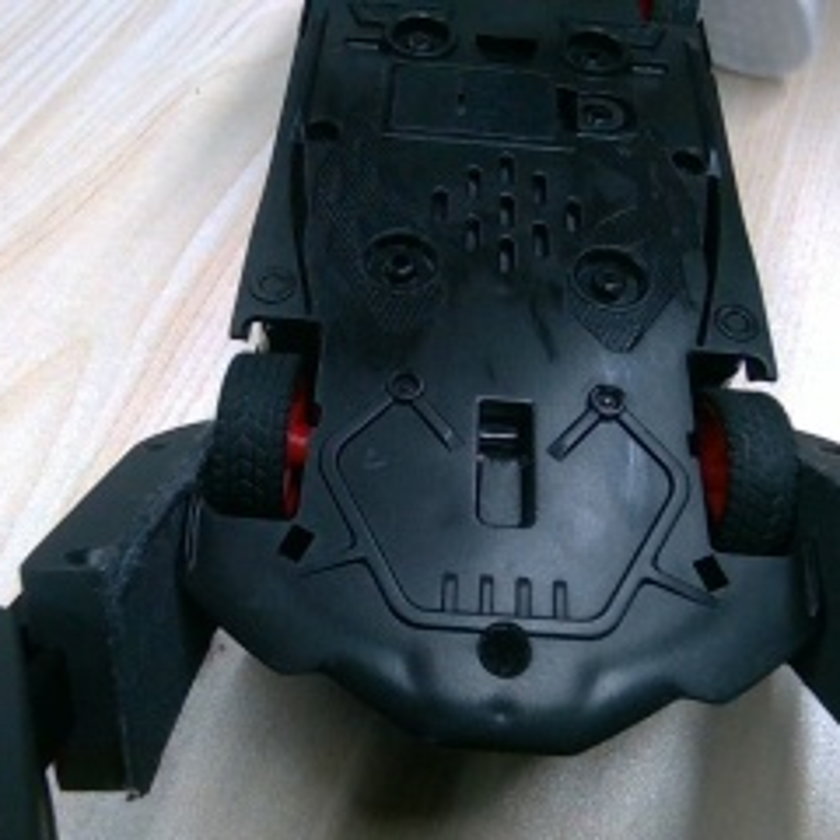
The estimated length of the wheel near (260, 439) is 18 mm.
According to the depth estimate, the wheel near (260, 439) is 78 mm from the camera.
